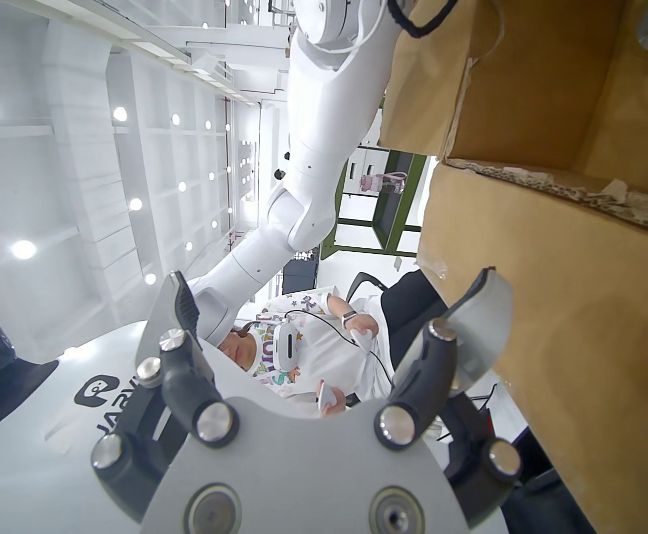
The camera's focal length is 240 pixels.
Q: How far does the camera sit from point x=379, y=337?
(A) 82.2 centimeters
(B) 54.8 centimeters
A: (A)
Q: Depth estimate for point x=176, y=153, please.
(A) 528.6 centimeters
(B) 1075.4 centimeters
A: (A)
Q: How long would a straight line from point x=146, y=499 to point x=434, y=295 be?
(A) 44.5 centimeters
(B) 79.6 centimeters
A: (B)
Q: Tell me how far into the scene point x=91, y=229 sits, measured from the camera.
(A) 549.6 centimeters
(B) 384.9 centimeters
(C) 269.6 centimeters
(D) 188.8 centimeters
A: (B)
